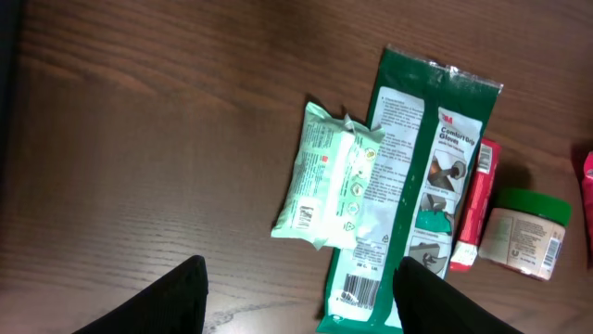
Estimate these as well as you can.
If this picture were projected onto a translucent screen, which side would the red snack bag at column 464, row 255 be on for someone watching from behind it: right or left?
A) left B) right
Answer:
A
After img = np.fliplr(img), which side of the package at column 336, row 156 is the jar at column 530, row 216 on, right or left?
A) left B) right
Answer:
A
Suppose the jar at column 530, row 216 stays put and the package at column 336, row 156 is blown away from it. Would the package at column 336, row 156 drift to the right in the photo?
A) yes B) no
Answer:
B
Cropping away the half of the image without the red snack bag at column 464, row 255, which half would be kept, right or left?
A) right B) left
Answer:
A
